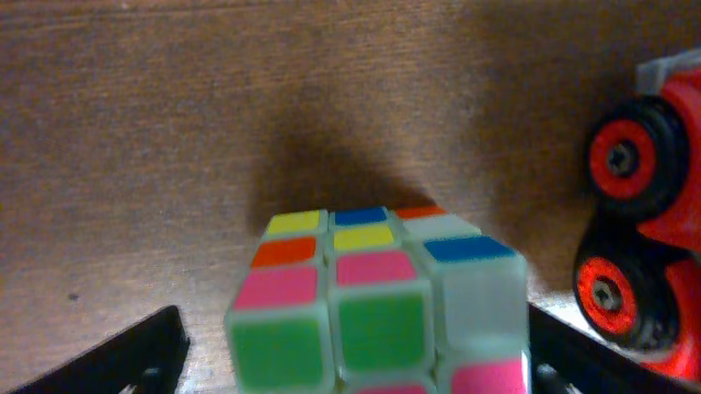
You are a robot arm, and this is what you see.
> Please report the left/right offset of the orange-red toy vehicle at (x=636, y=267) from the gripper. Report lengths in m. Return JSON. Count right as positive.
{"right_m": 0.079}
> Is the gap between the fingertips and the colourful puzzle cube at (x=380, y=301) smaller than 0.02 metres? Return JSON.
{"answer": false}
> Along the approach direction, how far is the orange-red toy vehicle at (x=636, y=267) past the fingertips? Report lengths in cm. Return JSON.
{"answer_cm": 0.8}
